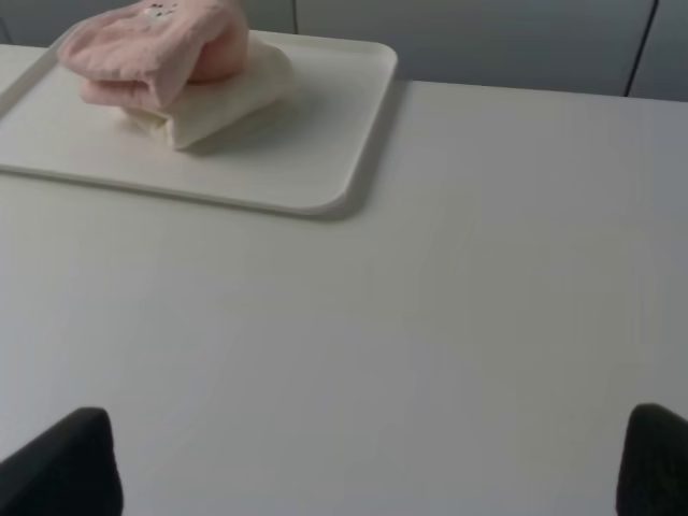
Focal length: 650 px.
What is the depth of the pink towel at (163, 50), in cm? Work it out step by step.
Actual size ≈ 14.8 cm
Opposite edges: (83, 76), (246, 25)
Apparent size = sqrt((246 - 83)^2 + (76 - 25)^2) = 171 px
Depth = focal length * actual size / apparent size = 650 * 14.8 / 171 = 56.3 cm
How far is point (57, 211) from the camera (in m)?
0.543
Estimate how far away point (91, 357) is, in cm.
44.3
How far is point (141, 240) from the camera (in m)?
0.515
